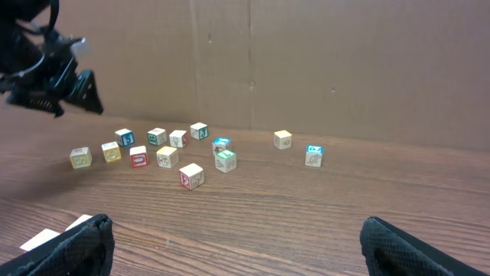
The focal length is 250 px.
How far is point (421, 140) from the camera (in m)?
0.543
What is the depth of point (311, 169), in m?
0.471
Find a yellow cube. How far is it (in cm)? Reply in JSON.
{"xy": [80, 157], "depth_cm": 49.1}
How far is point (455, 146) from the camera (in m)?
0.530
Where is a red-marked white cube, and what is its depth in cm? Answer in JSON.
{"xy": [138, 154], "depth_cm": 48.5}
